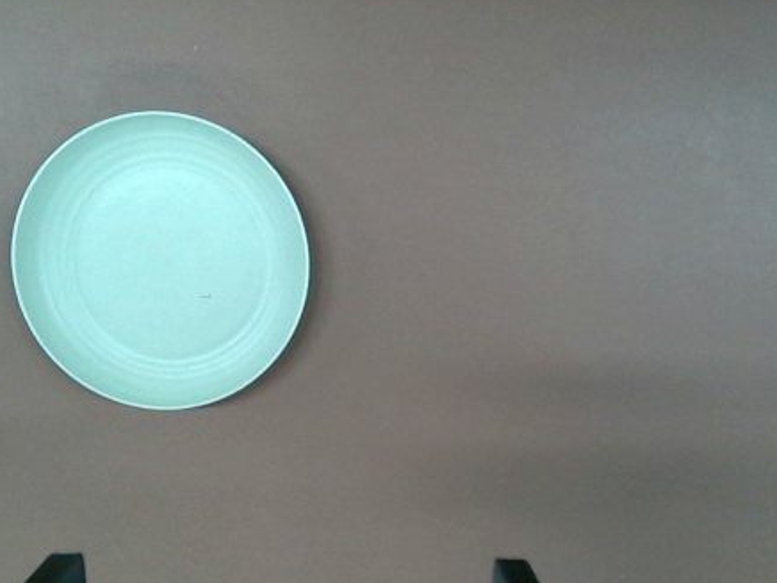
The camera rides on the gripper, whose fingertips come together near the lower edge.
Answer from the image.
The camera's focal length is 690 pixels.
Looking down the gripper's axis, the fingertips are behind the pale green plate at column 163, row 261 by 39 cm.
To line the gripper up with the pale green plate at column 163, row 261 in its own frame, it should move 13 cm left and 6 cm up.
